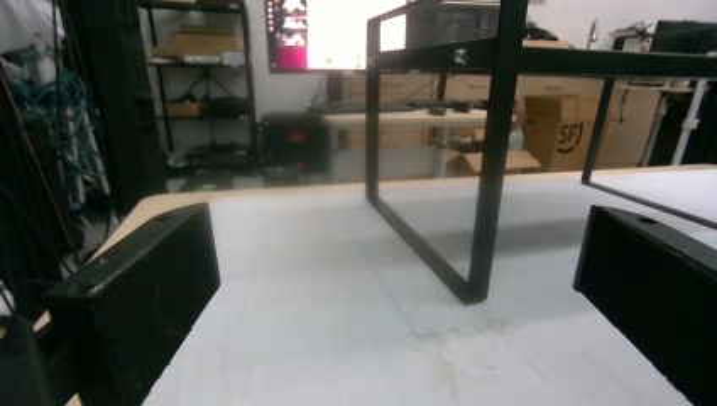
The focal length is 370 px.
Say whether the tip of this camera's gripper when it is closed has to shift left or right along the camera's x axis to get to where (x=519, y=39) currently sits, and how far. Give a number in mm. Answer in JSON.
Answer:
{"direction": "right", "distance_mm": 67}

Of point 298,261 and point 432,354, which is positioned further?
point 298,261

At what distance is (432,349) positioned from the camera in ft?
0.622

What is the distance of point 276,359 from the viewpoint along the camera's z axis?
7.18 inches

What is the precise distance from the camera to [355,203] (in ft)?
1.295

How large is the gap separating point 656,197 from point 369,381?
0.451m

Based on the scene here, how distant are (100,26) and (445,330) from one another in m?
2.201

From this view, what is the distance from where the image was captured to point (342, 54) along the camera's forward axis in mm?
1586

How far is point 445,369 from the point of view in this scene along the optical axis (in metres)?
0.177

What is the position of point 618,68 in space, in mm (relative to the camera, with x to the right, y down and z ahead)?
(144, -74, 201)

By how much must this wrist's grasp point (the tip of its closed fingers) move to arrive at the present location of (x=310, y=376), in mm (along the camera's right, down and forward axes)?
(-33, 75, 60)

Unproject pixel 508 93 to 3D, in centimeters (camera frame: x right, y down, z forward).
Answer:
(7.5, -5.4, 18.1)

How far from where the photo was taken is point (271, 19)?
58.12 inches

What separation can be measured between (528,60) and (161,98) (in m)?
3.221

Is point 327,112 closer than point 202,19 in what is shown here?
Yes

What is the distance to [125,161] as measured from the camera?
192.4 cm

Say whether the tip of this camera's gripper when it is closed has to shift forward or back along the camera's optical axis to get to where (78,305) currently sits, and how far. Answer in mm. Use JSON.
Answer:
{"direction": "back", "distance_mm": 61}

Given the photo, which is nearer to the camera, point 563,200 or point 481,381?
point 481,381

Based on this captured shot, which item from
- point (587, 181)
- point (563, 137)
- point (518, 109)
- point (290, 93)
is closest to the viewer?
point (587, 181)

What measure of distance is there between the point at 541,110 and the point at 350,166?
148.9 centimetres

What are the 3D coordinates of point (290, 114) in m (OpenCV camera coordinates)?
(-0.543, -0.712, 2.946)

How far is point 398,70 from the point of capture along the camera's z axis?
0.300 meters

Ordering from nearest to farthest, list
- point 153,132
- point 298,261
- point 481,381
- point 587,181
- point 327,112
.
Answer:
point 481,381
point 298,261
point 587,181
point 327,112
point 153,132

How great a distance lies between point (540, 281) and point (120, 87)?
2151mm

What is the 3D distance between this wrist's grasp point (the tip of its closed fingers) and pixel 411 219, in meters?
0.241

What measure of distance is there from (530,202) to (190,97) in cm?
300.0

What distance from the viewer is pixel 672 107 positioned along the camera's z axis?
2.674 meters
